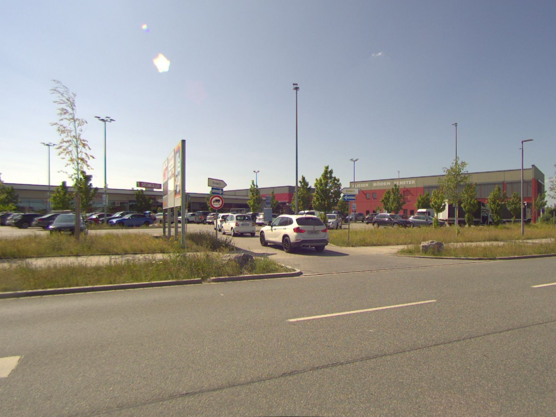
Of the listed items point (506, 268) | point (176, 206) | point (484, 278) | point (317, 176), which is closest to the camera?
point (484, 278)

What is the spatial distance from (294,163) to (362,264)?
50.4 ft

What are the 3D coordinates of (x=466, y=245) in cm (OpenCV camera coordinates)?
(882, 165, 1559)

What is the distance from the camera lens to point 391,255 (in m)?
13.0

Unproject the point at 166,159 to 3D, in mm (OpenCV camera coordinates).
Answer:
(-6338, -2693, 19810)

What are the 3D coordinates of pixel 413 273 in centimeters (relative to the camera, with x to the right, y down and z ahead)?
(366, 169, 909)

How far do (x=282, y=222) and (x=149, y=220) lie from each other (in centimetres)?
2663

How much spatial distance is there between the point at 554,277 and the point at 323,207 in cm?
1802

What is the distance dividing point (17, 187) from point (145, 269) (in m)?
69.2

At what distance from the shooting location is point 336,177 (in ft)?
84.9

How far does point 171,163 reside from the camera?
57.2 feet

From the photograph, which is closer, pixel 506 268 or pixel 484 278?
pixel 484 278

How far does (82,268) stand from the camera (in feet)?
30.6

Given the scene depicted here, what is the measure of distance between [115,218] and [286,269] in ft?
101

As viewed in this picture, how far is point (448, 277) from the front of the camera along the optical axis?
8.35 metres

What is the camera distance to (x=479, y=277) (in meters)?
8.38

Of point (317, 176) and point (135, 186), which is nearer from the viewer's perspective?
point (317, 176)

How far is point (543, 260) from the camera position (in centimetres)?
1178

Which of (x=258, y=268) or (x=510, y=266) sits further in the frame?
(x=510, y=266)

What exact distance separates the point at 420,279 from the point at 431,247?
6.37m

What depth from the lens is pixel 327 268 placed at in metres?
10.1

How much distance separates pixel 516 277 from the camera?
836 centimetres

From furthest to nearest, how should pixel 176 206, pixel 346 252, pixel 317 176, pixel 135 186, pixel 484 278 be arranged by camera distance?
pixel 135 186 > pixel 317 176 > pixel 176 206 > pixel 346 252 > pixel 484 278
